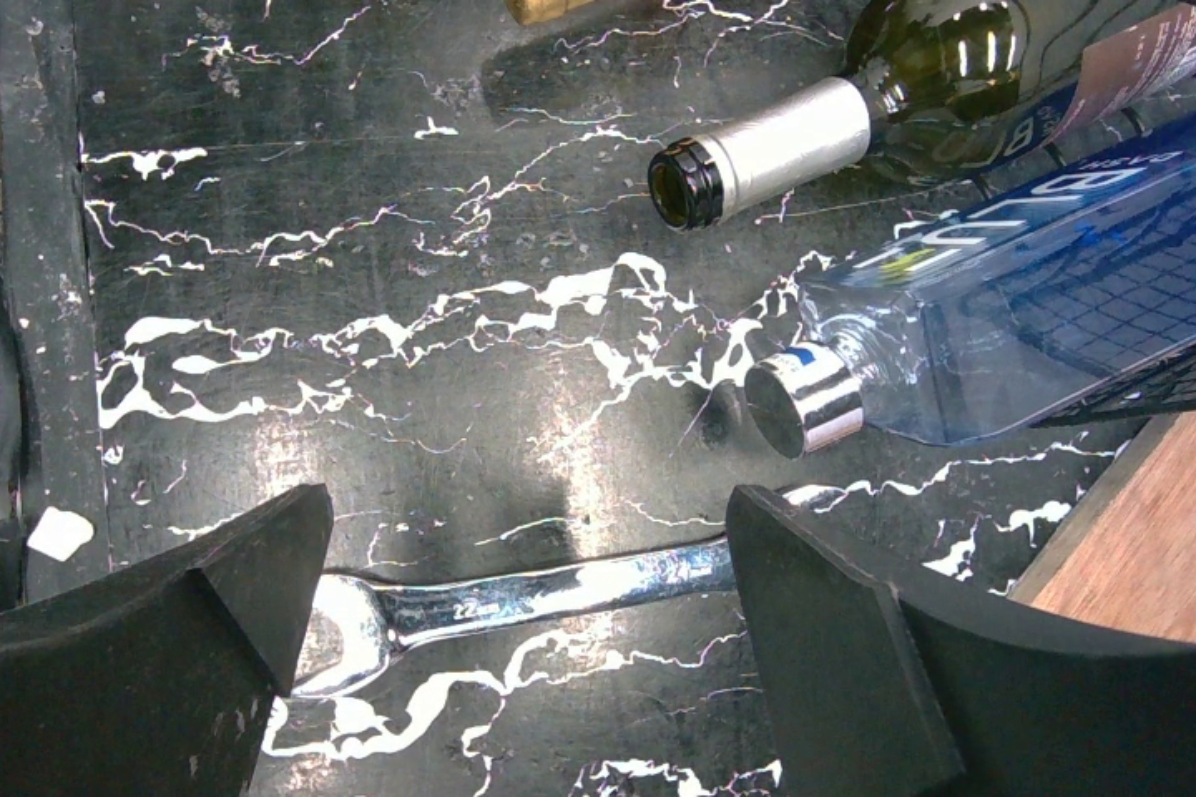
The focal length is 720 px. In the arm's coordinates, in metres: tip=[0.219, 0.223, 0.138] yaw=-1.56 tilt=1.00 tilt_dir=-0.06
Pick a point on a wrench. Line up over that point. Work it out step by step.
Wrench: at (391, 618)
Going straight down, the gripper lands at: (487, 496)
Error right in the image ≈ -0.034 m
Error up in the image ≈ -0.044 m
Image right, in the arm's axes = (cos(yaw), sin(yaw)) = (cos(-1.56), sin(-1.56)) = (0.011, -1.000)
Image up, in the arm's axes = (-sin(yaw), cos(yaw)) = (1.000, 0.011)
Move = error right × image right + error up × image up = -0.034 × (0.011, -1.000) + (-0.044) × (1.000, 0.011) = (-0.044, 0.034) m
New position = tip + move = (0.219, 0.223) + (-0.044, 0.034) = (0.175, 0.257) m
Distance to move = √((-0.044)² + 0.034²) = 0.056 m
Already lined up (within 0.02 m)? 0.056 ≥ 0.02, so no
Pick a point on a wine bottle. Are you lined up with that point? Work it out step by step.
Wine bottle: at (972, 78)
Going straight down, the gripper lands at: (487, 496)
Error right in the image ≈ 0.150 m
Error up in the image ≈ 0.132 m
Image right, in the arm's axes = (cos(yaw), sin(yaw)) = (cos(-1.56), sin(-1.56)) = (0.011, -1.000)
Image up, in the arm's axes = (-sin(yaw), cos(yaw)) = (1.000, 0.011)
Move = error right × image right + error up × image up = 0.150 × (0.011, -1.000) + 0.132 × (1.000, 0.011) = (0.134, -0.149) m
New position = tip + move = (0.219, 0.223) + (0.134, -0.149) = (0.353, 0.074) m
Distance to move = √(0.134² + (-0.149)²) = 0.200 m
Lined up (within 0.02 m)? 0.200 ≥ 0.02, so no
